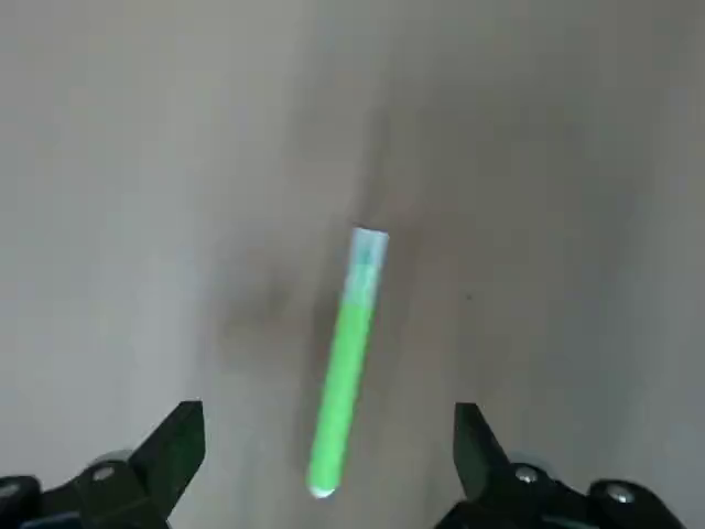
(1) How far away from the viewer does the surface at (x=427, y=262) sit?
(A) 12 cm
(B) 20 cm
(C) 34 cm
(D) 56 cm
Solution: (B) 20 cm
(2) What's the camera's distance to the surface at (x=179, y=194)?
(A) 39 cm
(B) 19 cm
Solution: (B) 19 cm
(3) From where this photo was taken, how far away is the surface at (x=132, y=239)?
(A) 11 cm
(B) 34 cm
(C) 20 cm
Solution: (C) 20 cm
